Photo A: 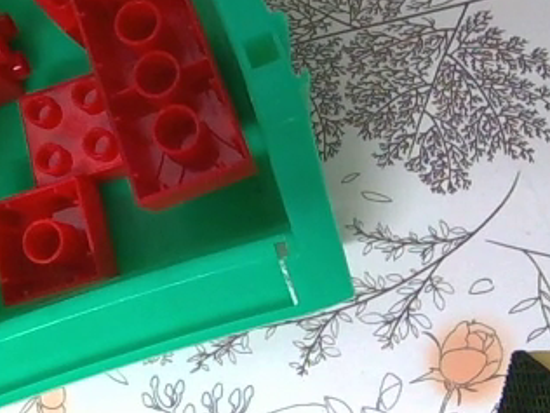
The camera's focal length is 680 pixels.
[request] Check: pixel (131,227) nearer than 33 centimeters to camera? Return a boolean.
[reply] True
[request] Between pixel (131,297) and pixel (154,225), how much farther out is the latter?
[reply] Approximately 4.4 centimeters.
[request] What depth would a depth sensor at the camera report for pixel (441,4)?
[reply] Approximately 22.0 centimeters.
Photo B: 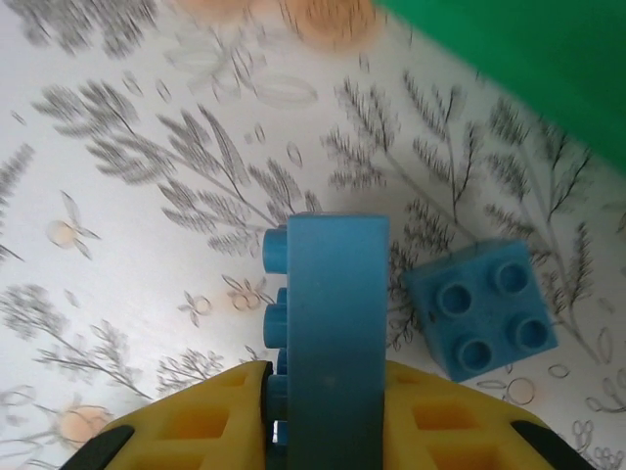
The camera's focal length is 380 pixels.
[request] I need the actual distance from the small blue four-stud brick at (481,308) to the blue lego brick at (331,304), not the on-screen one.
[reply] Approximately 5.4 centimeters.
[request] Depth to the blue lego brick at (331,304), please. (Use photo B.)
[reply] Approximately 7.2 centimeters.
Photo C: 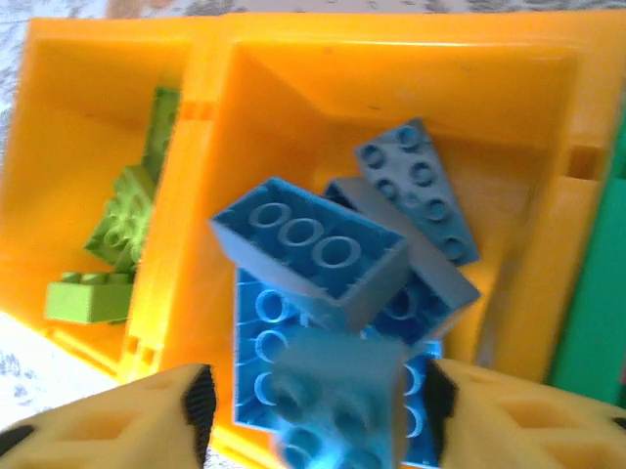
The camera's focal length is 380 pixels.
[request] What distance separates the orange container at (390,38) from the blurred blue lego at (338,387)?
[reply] Approximately 9.4 centimeters.
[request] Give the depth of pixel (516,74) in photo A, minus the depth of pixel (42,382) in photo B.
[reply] 8.9 centimeters.
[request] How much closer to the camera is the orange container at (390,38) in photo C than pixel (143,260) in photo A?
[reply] 11.1 centimeters.
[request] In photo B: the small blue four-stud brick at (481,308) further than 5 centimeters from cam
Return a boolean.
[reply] True
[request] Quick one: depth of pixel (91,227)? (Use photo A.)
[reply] Approximately 19.9 centimeters.
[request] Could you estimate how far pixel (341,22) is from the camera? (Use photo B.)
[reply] Approximately 12.2 centimeters.
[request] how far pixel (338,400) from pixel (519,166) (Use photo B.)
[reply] Approximately 9.6 centimeters.
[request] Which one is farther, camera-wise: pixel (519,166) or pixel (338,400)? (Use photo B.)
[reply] Pixel (519,166).
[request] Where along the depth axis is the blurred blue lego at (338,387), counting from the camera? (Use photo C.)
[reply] Approximately 9.0 centimeters.
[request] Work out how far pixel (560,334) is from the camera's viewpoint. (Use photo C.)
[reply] Approximately 8.5 centimeters.
